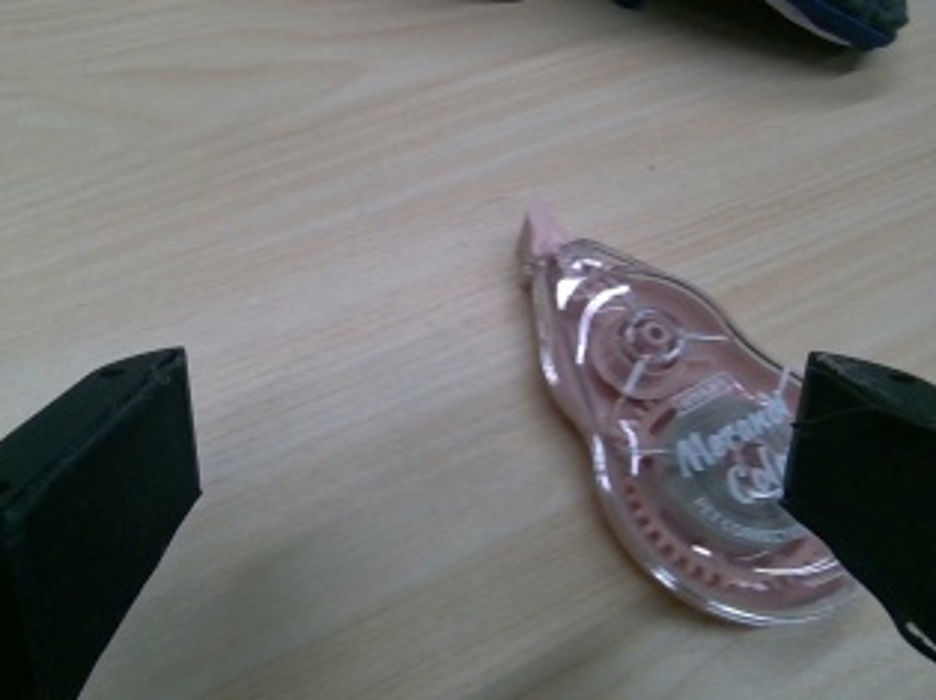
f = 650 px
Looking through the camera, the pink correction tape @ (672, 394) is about 12.5cm away.
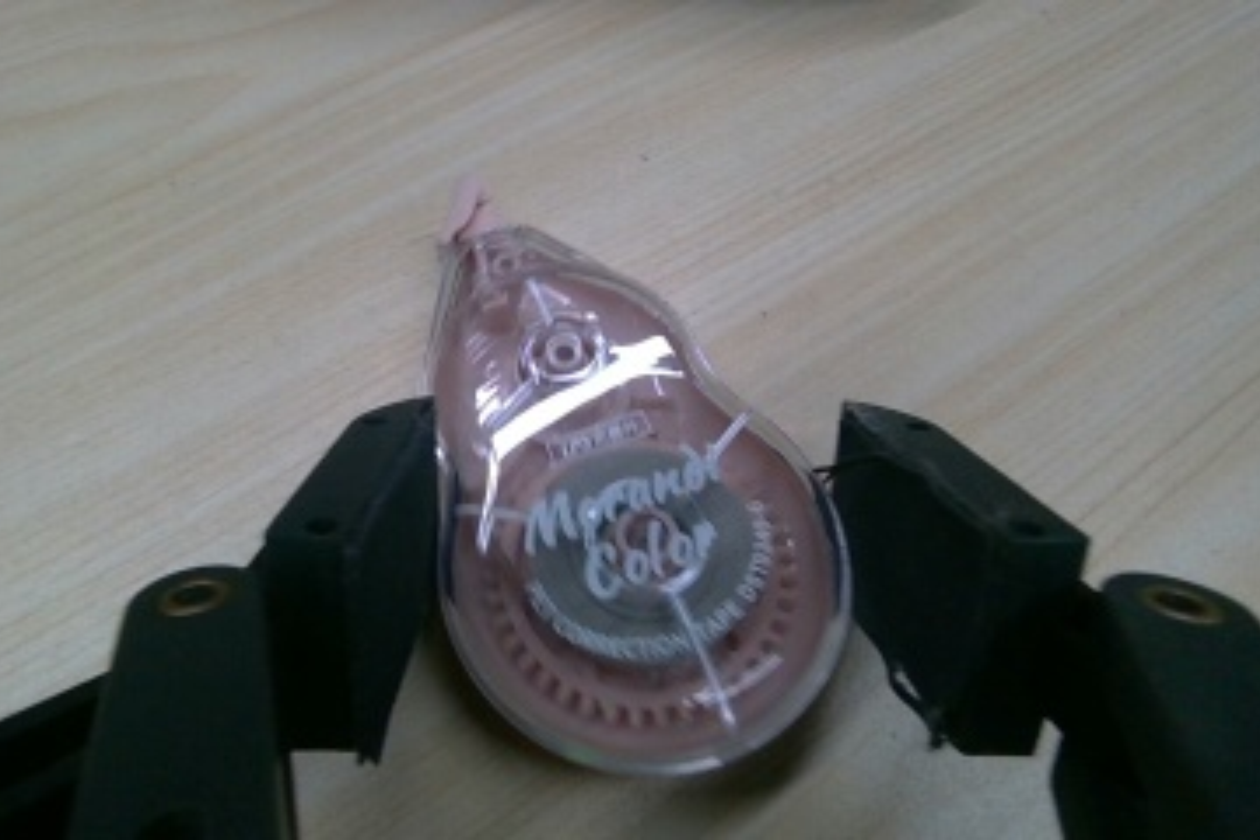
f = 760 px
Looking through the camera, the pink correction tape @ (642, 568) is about 8.1cm away.
